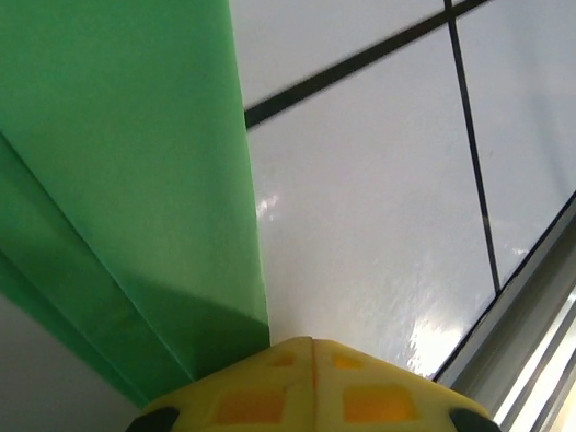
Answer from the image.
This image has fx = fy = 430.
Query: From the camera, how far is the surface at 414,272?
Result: Close to 12.2 cm.
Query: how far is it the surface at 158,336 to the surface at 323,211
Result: approx 4.2 cm
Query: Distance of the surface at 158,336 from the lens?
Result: 7.5 cm.
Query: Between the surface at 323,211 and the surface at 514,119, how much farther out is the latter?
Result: Around 5.2 cm, I think.
